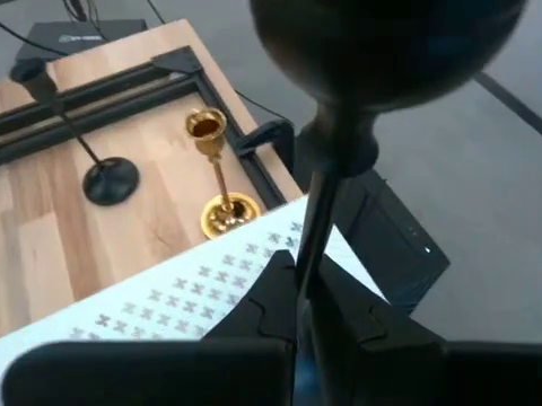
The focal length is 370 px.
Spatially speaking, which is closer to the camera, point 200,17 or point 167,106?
point 167,106

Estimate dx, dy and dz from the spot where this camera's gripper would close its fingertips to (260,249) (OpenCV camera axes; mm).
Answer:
(-16, 10, 120)

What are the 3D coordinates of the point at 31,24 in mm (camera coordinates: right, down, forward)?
(-1423, -1062, 2154)

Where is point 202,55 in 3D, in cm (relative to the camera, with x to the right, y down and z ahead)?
(-10.4, -22.5, 56.1)

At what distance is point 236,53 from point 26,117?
1.62 metres

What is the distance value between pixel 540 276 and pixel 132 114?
4.405ft

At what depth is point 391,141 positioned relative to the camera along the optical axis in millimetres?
1558

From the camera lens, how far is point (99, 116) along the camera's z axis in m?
0.50

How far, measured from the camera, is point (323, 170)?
70 millimetres

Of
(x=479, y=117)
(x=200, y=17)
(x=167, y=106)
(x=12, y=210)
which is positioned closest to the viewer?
(x=12, y=210)

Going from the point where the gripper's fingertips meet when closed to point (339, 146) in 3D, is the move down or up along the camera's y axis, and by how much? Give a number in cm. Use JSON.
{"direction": "up", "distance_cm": 2.9}

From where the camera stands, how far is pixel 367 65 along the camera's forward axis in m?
0.05

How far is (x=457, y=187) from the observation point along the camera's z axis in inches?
55.85

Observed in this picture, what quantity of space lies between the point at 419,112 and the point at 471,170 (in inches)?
14.15

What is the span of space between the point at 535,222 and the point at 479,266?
0.984 feet

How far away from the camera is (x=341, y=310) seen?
0.07 metres

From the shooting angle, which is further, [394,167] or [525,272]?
[394,167]

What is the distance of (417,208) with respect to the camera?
1.38 metres

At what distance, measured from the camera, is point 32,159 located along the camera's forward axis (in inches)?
18.95

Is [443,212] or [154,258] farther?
[443,212]

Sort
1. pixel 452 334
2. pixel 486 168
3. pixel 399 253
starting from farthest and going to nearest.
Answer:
pixel 486 168, pixel 452 334, pixel 399 253

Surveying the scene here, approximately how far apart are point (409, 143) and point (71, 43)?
1.46 meters

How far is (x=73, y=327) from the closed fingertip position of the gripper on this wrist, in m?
0.17

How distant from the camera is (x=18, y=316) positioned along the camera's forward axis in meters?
0.37

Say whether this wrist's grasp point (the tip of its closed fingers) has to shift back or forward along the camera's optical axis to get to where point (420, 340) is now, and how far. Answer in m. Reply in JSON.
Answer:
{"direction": "back", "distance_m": 0.050}

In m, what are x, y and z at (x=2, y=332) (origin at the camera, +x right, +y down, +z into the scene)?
(-0.270, 0.130, 0.364)

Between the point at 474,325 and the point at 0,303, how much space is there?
1.22 meters
